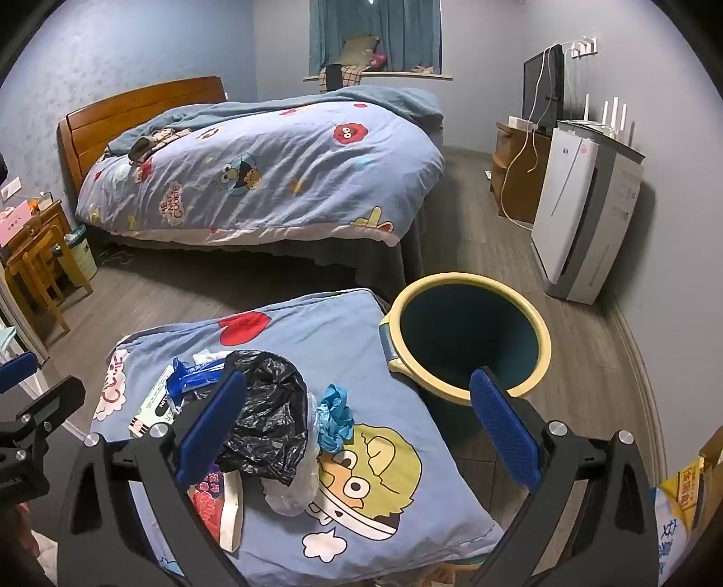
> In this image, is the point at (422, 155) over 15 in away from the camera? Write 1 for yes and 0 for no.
1
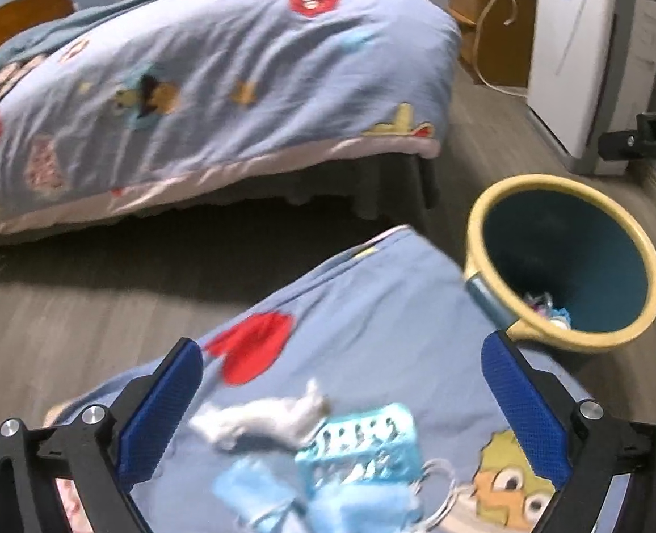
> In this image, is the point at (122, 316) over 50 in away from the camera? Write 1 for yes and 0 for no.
0
